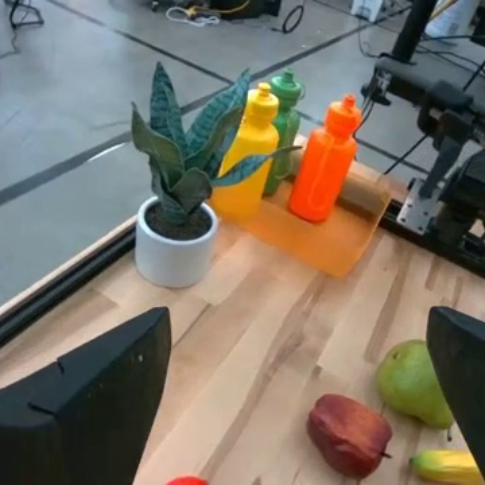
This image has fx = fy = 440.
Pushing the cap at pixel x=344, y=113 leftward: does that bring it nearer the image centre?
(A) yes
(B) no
(A)
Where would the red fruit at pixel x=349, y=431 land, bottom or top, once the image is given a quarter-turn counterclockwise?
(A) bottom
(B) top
(B)
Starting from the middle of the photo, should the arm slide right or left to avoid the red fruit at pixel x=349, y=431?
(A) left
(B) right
(A)
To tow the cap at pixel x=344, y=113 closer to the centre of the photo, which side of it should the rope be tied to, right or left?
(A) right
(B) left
(B)
